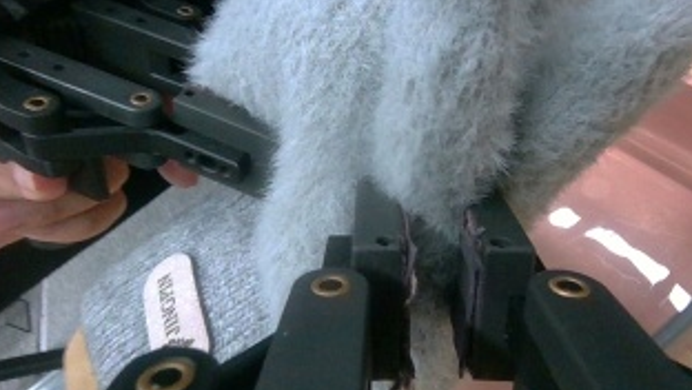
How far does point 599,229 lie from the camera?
265 millimetres

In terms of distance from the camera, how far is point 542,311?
0.065m

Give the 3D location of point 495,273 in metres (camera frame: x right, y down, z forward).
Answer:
(0.024, 0.013, 0.076)

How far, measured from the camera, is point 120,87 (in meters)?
0.140

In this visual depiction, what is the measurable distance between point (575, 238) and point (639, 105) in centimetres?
20.1

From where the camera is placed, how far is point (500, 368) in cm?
8.2

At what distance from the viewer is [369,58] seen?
0.109 m

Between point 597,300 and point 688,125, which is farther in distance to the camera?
point 688,125

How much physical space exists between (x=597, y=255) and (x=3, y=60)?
0.271 metres

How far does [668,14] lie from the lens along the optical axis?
0.080 meters

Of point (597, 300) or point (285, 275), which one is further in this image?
point (285, 275)

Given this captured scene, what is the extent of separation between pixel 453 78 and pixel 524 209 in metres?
0.039

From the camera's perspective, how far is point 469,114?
0.085 metres

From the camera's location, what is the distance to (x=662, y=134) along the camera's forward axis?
0.272 m

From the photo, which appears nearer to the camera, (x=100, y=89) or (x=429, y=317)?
(x=429, y=317)

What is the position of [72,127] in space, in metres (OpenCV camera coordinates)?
(-0.074, -0.018, 0.135)

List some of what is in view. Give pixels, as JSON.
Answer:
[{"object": "small oval label", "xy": [174, 300]}]

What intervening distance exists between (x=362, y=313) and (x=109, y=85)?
0.364 ft
